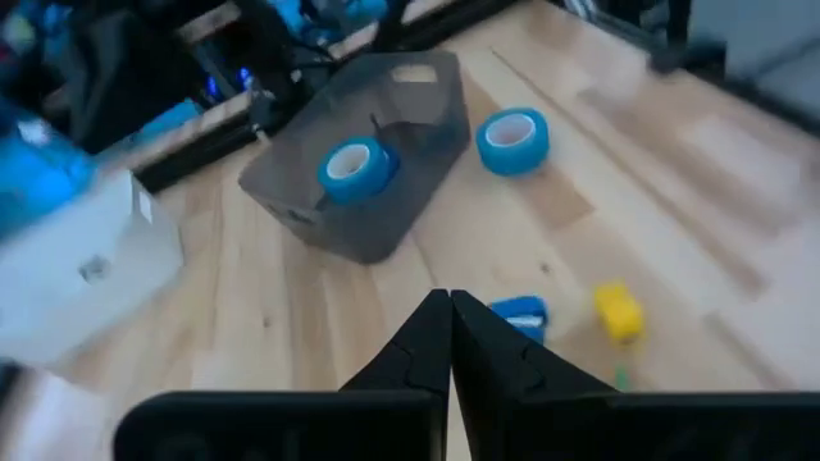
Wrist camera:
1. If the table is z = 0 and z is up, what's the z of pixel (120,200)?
6.3 centimeters.
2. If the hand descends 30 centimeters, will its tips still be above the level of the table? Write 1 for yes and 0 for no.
0.
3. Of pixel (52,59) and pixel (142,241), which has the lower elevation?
Pixel (142,241).
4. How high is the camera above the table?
25.1 centimeters.
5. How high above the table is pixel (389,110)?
2.1 centimeters.
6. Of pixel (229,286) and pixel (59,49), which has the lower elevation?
Pixel (229,286).
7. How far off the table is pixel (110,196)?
7.2 centimeters.
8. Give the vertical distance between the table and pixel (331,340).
0.0 centimeters.
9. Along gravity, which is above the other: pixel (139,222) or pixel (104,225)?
Pixel (139,222).
